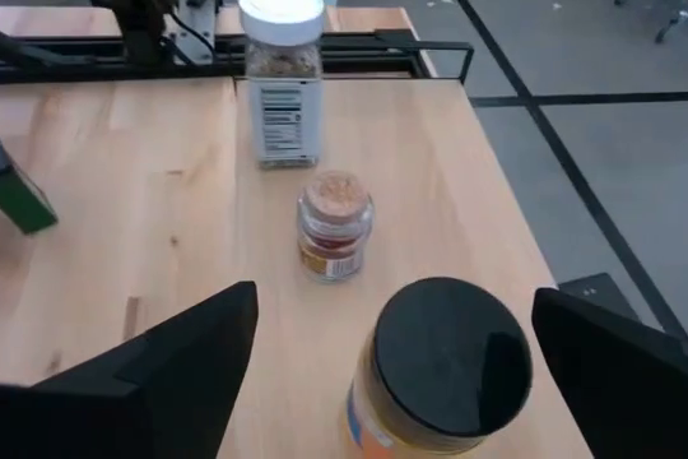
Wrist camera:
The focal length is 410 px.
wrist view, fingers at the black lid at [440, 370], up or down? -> Down
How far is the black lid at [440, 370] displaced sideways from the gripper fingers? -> 1.1 centimetres right
